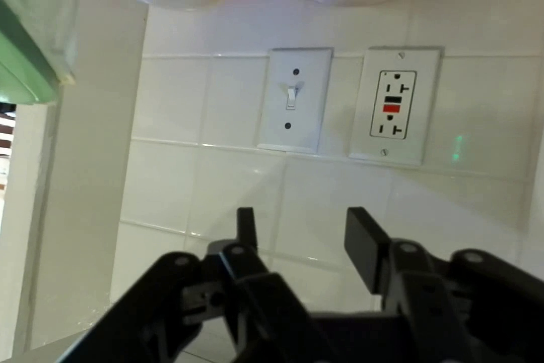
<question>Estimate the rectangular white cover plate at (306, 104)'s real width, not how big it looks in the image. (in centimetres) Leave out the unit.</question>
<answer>7</answer>
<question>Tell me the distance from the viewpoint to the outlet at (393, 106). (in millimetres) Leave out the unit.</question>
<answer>366</answer>
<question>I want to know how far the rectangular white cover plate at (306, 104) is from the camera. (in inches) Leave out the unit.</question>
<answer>16</answer>
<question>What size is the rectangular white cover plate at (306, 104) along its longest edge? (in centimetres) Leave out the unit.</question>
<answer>11</answer>
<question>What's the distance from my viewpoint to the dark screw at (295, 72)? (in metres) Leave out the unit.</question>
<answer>0.41</answer>
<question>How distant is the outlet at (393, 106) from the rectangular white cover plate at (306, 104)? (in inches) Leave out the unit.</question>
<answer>3</answer>
